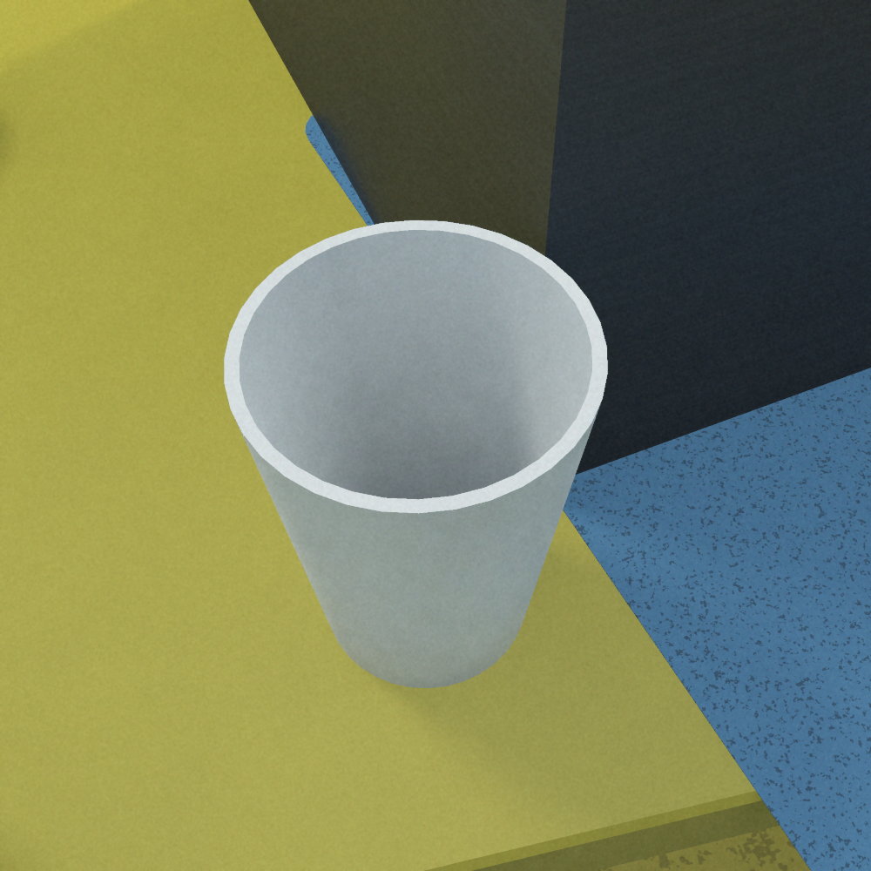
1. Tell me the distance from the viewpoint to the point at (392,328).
approximately 27.3 cm
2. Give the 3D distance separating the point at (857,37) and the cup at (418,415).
approximately 13.2 cm
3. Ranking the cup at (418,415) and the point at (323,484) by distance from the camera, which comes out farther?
the cup at (418,415)
